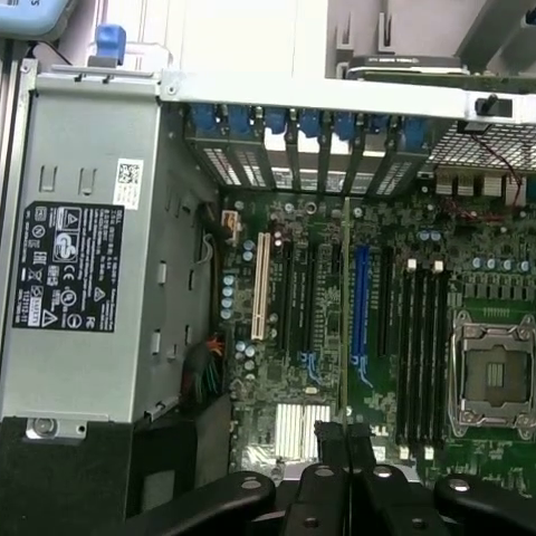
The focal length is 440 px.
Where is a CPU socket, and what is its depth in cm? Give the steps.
Location: (495, 362)
Edges: (495, 426), (500, 324)
Span in the image = √((500 − 495)² + (426 − 324)²) = 102 px
Physical span ≈ 8.3 cm
Distance = focal length × physical span ÷ span in the image = 440 × 8.3 ÷ 102 = 35.8 cm
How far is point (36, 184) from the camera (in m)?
0.219
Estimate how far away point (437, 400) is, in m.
0.356
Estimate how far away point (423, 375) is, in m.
0.358
